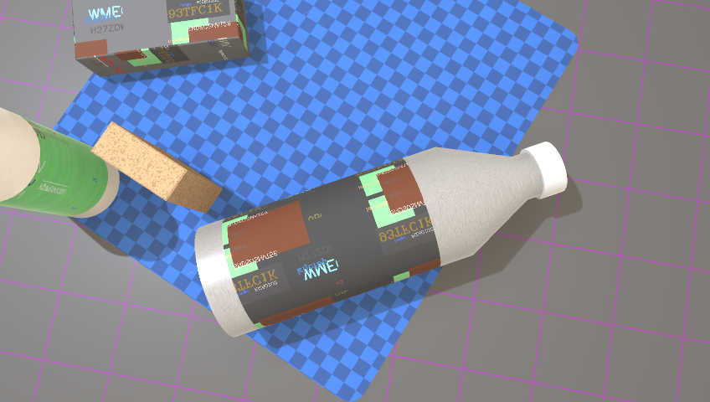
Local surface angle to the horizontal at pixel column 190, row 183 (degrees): 90
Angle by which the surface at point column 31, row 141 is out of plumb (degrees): 0
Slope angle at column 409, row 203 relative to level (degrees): 8
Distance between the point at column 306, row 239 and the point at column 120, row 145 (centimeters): 10.7
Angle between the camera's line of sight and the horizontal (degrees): 83
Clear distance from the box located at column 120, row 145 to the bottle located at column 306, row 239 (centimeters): 1.4
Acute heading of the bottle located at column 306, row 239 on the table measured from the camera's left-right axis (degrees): 19
